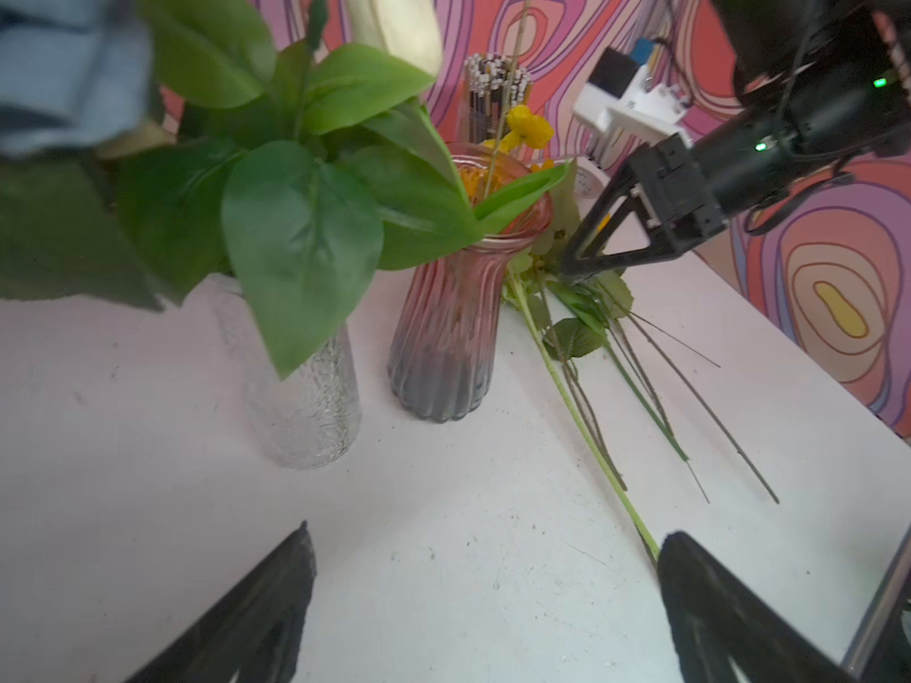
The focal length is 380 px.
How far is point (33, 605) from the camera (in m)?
0.241
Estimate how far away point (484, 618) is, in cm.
28.8
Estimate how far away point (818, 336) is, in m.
0.612
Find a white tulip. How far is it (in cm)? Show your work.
Position in the image: (397, 27)
Endpoints: (353, 38), (442, 38)
Size in pixels = 442 - 353 = 89 px
Physical size ~ 3.2 cm
Depth = focal length * physical size / size in pixels = 380 * 3.2 / 89 = 13.7 cm
